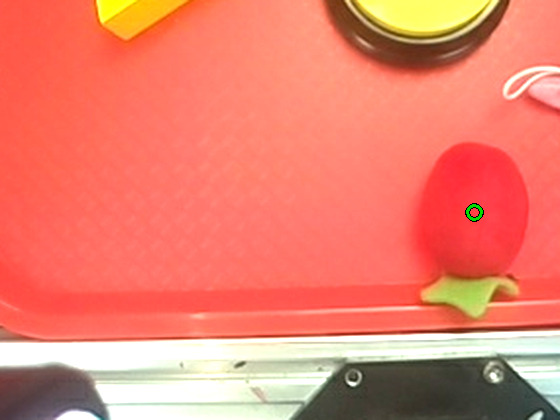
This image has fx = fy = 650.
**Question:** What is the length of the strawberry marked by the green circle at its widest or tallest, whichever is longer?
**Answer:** Around 7.2 centimetres.

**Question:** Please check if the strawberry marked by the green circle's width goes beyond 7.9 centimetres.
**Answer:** No.

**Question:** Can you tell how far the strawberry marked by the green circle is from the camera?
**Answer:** Around 25.7 centimetres.

